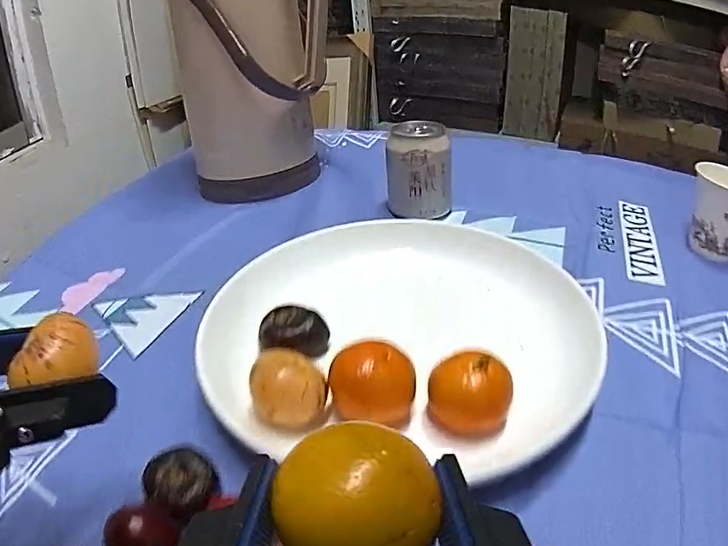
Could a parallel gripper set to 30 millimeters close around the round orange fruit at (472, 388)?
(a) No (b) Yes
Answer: a
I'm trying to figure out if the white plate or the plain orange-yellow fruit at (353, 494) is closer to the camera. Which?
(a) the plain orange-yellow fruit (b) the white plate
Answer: a
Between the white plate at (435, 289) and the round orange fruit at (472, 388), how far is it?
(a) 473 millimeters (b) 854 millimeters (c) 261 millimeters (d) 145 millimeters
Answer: d
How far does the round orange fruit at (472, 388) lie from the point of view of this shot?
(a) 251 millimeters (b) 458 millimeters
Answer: a
